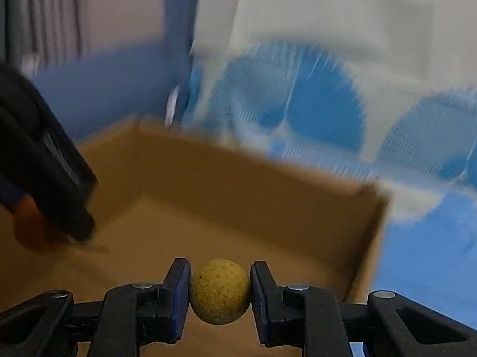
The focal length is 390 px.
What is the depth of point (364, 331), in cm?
8.9
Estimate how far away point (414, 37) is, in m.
0.50
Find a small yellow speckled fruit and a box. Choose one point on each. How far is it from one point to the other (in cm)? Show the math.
Small yellow speckled fruit: pixel (220, 285), depth ≈ 12.9 cm
Box: pixel (171, 195), depth ≈ 44.7 cm
Gap in the image plane ≈ 5.9 cm
Depth gap = 44.7 − 12.9 = 31.8 cm
Total distance = √(gap in the image plane² + depth gap²) = √(5.9² + 31.8²) = 32.3 cm
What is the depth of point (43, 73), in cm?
51.9
